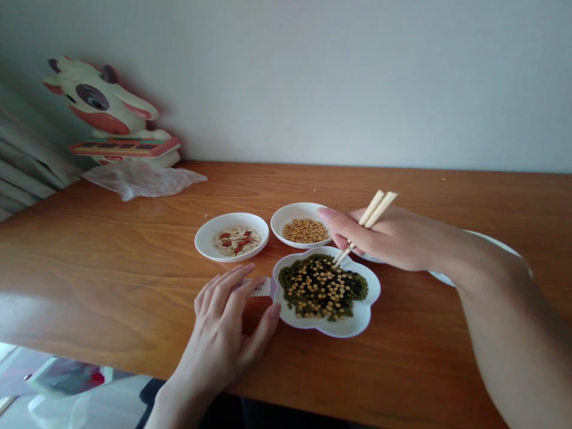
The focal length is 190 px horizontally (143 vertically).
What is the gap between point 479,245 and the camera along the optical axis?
133mm

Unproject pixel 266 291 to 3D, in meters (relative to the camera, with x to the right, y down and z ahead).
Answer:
(-0.026, 0.136, 0.245)

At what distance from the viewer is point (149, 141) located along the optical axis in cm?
50.9

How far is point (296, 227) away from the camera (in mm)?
354

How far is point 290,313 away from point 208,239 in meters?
0.198

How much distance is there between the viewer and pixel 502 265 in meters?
0.123

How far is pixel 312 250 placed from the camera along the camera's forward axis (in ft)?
0.957

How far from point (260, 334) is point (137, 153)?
593 mm

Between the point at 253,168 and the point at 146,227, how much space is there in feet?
1.073

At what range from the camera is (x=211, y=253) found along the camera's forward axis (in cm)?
30.7

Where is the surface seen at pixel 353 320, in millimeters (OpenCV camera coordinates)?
(88, 183, 238)

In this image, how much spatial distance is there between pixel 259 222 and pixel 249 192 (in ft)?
0.564

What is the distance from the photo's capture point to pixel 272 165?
54.8cm

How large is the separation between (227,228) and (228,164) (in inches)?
12.61

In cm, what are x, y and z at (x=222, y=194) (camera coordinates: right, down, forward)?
(-15.8, -6.8, 46.8)

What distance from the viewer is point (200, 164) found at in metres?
0.565

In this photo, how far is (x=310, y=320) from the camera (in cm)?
24.2
